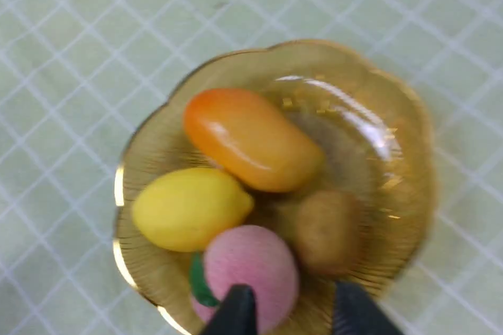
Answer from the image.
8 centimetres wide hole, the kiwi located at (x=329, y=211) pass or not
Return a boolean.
True
